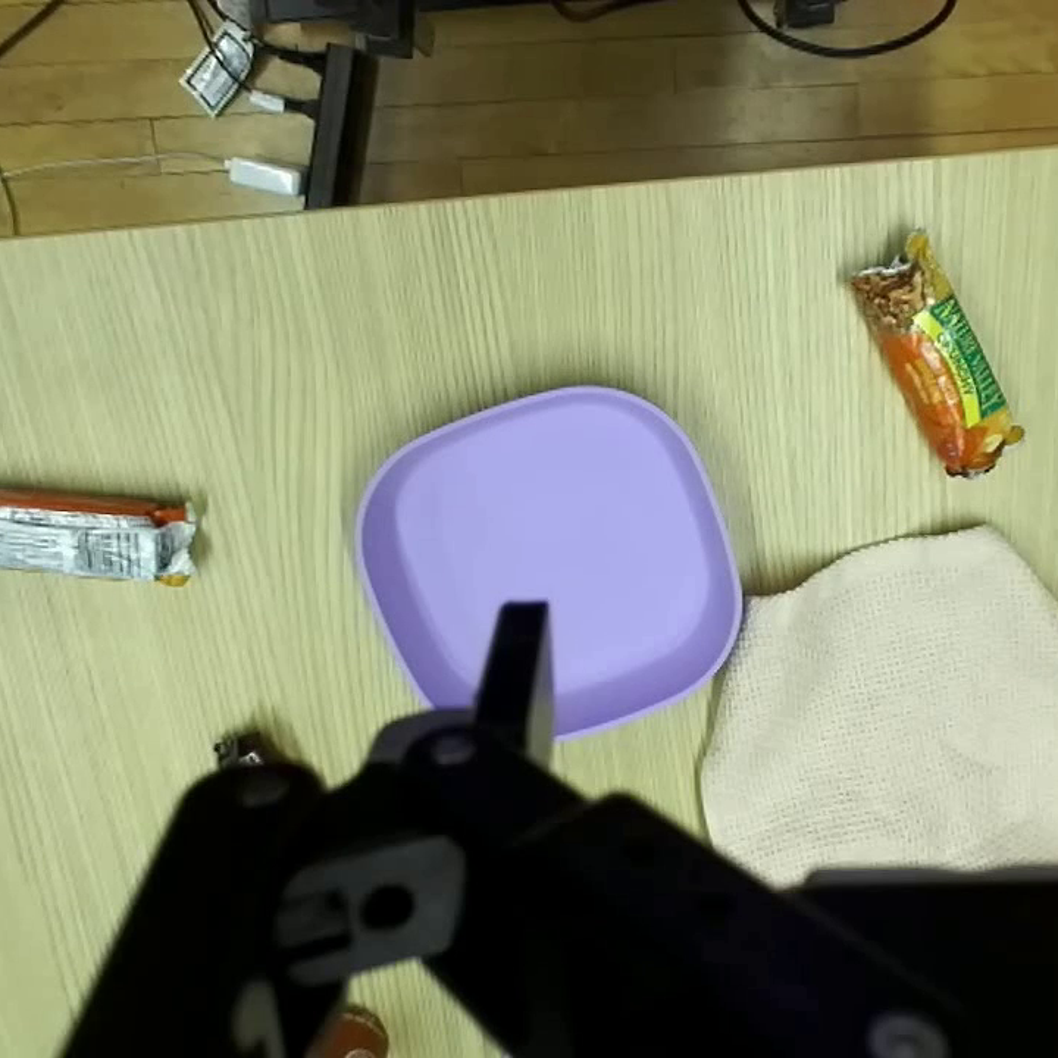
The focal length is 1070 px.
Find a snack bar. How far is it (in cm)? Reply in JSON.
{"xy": [942, 359], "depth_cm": 53.1}
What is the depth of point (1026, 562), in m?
0.595
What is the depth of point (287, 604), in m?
0.578
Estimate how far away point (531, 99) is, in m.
1.179
